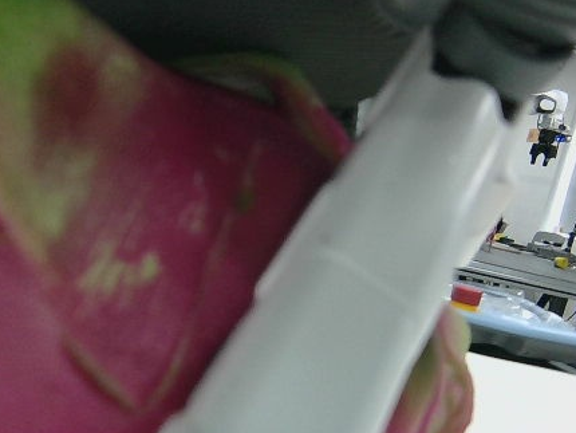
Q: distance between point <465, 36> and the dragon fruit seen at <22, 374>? approx 6.7 centimetres
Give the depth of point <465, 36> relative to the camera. About 7.3 centimetres from the camera.
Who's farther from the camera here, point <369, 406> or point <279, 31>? Point <279, 31> is the more distant one.
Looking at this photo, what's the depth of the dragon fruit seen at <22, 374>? I'd estimate 7.5 centimetres.
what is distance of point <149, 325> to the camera The camera is 7.5 centimetres from point <149, 325>.
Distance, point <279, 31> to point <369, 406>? Close to 5.4 centimetres.
